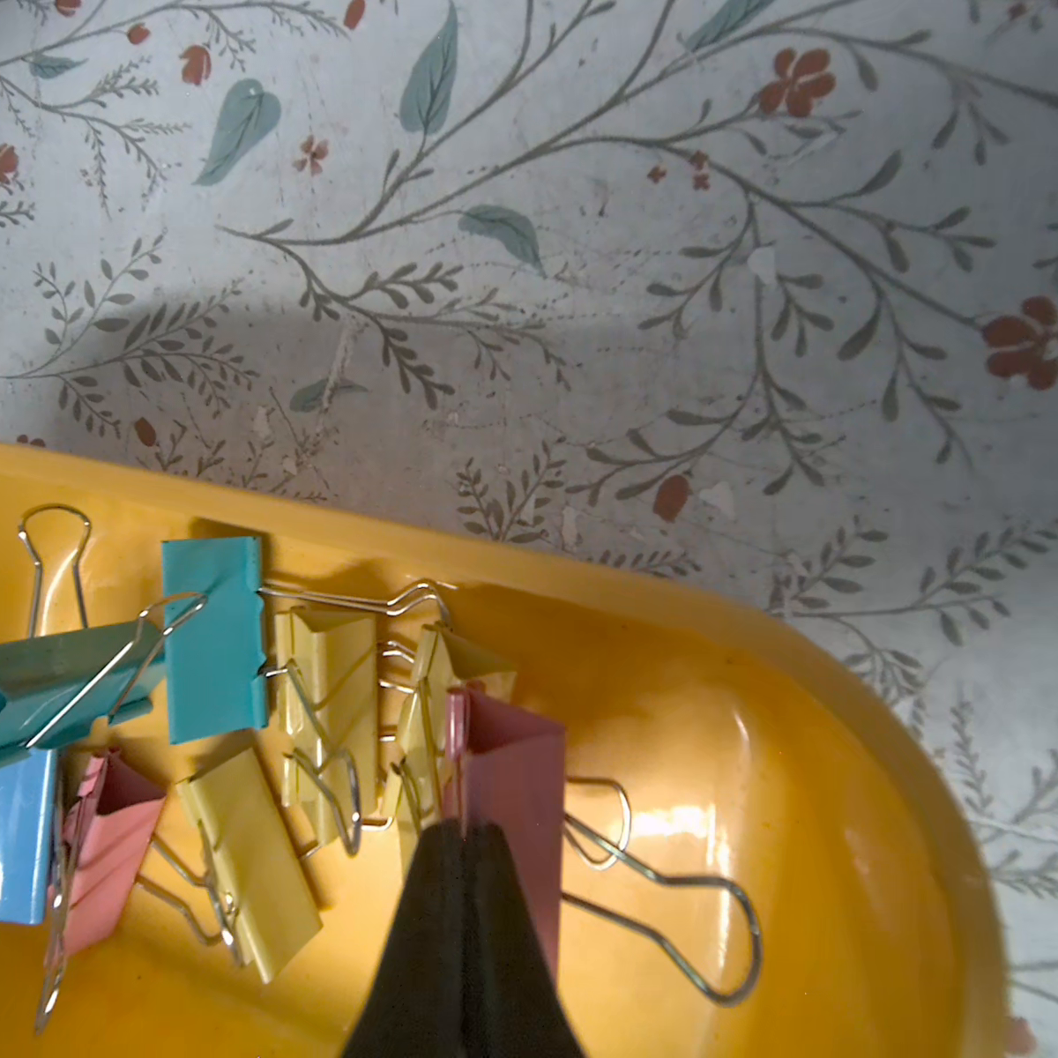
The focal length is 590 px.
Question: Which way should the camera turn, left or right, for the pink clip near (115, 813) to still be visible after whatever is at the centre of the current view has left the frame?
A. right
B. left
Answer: B. left

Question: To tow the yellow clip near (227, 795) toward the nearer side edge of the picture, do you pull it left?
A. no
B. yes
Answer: B. yes

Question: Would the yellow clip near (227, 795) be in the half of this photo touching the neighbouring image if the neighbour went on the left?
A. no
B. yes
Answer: B. yes

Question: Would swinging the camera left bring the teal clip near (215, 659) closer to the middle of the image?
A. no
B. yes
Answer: B. yes

